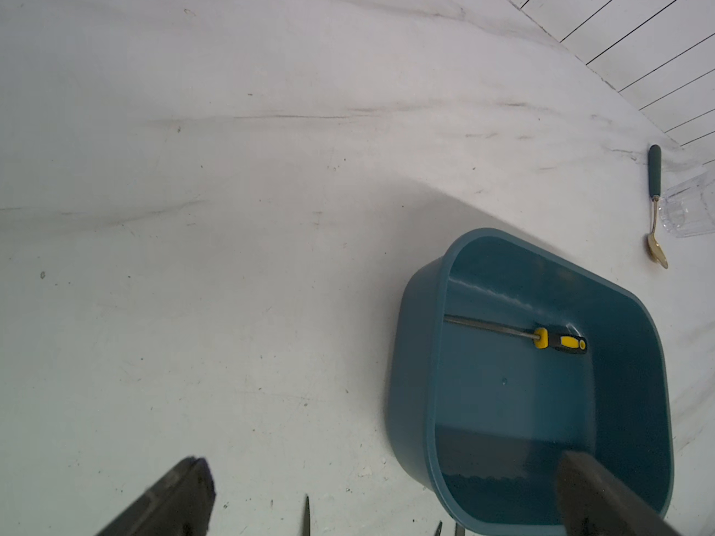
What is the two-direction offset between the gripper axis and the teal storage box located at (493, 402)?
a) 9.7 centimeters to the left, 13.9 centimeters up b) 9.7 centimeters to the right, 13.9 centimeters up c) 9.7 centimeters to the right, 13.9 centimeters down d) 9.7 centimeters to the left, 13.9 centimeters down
c
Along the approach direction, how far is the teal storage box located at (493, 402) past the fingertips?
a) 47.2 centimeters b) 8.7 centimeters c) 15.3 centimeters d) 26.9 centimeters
c
